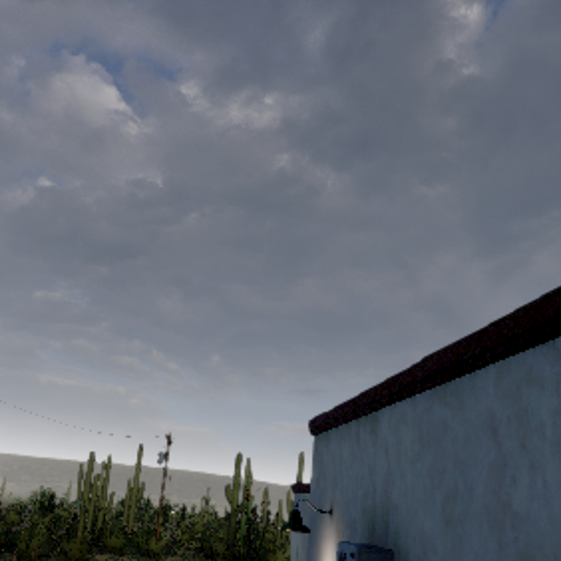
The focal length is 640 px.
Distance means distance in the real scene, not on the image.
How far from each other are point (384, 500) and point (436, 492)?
4.77ft

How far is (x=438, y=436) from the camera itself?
5.68 metres

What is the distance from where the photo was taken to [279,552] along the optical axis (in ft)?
133

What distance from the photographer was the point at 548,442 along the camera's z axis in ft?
13.1

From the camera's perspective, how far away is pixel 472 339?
16.5 feet

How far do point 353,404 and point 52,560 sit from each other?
3294 centimetres

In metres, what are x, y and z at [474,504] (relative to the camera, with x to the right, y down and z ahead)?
(1.42, 1.69, 4.85)

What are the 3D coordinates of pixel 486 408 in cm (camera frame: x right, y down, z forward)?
(151, 97, 486)

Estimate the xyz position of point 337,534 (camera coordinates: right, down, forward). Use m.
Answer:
(0.73, 3.48, 8.70)

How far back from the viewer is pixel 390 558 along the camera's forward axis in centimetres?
627

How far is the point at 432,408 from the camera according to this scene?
19.3 feet

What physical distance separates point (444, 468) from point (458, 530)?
0.54 metres

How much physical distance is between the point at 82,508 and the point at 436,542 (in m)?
53.1

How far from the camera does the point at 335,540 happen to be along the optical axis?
8.76 meters

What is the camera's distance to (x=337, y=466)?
30.0ft

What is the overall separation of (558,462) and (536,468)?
0.81 ft

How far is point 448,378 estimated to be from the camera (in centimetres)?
549
